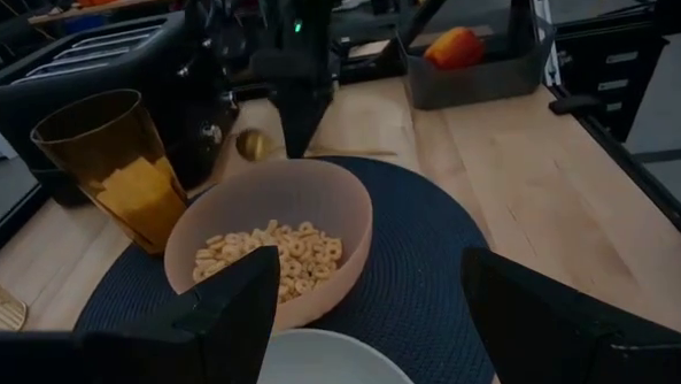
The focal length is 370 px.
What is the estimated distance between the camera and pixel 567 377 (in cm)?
6.5

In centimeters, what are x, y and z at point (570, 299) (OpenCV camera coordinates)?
(4.5, 2.1, 7.1)

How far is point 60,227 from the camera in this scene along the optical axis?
0.474 metres

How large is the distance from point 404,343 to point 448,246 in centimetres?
10.3

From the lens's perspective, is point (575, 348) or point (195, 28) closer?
point (575, 348)

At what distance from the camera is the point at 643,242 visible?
309 millimetres

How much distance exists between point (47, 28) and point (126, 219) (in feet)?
11.014

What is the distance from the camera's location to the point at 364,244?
0.279 m

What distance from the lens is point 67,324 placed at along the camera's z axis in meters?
0.347

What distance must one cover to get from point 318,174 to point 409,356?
0.184 meters

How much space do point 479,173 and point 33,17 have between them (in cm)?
330.5

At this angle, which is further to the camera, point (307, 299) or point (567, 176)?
point (567, 176)

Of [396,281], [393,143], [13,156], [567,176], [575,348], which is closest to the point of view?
[575,348]

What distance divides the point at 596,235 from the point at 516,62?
0.886ft

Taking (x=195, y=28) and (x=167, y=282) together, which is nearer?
(x=167, y=282)

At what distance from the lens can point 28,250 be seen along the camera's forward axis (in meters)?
0.450

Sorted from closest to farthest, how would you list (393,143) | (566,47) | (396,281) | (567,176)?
(396,281) < (567,176) < (393,143) < (566,47)

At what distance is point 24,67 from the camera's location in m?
0.471

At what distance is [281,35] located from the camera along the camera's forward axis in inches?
13.40

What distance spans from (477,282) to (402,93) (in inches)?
20.82

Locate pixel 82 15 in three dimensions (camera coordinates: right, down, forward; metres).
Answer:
(-1.714, -1.169, 2.480)

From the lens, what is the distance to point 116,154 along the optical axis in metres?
0.309

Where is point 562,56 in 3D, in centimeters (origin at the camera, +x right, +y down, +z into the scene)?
(36.3, -22.1, 60.5)
